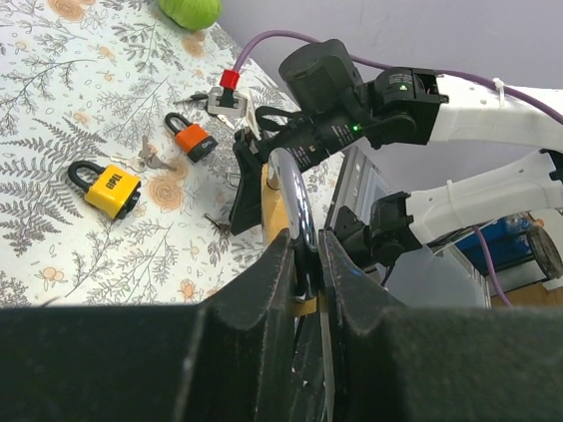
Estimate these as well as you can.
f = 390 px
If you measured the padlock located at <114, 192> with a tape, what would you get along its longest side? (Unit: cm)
around 7.1 cm
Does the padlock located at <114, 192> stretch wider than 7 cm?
nope
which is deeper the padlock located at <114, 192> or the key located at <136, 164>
the key
